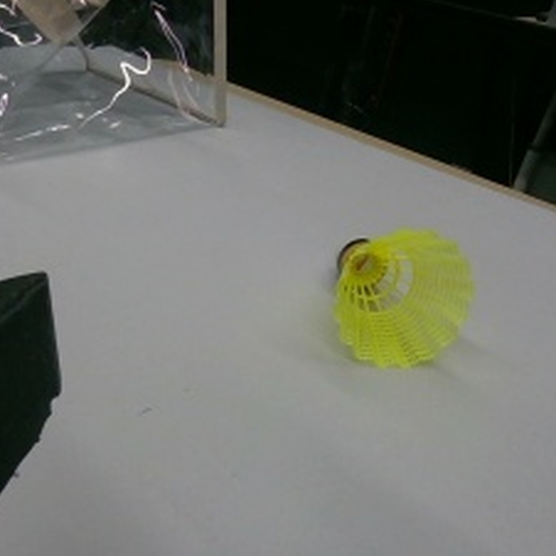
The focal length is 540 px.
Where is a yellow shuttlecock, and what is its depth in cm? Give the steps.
Position in the image: (407, 281)
Edges: (404, 230), (404, 365)
Apparent size = 365 - 230 = 135 px
Physical size ≈ 6.3 cm
Depth = focal length × physical size / apparent size = 540 × 6.3 / 135 = 25.2 cm
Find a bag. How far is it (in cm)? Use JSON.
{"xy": [92, 77], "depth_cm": 56.5}
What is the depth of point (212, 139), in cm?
46.9
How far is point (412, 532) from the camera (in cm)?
17.5
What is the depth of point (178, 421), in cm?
19.9
